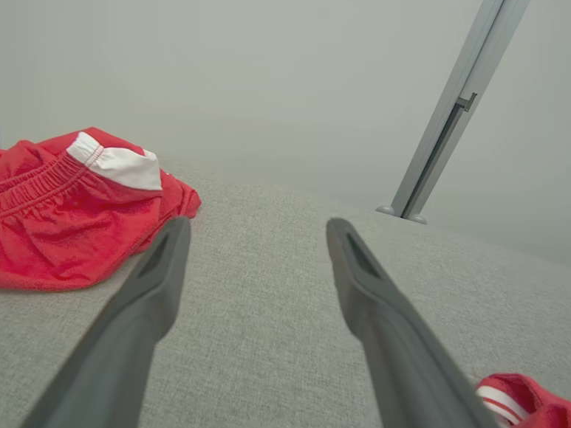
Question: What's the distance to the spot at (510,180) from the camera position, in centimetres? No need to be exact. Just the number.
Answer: 73

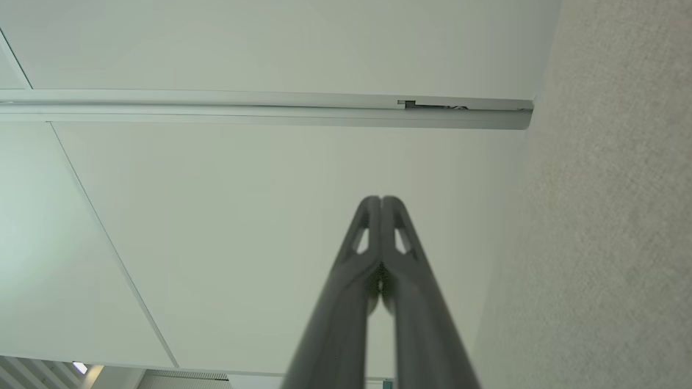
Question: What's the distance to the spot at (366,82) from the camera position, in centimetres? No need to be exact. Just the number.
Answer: 68

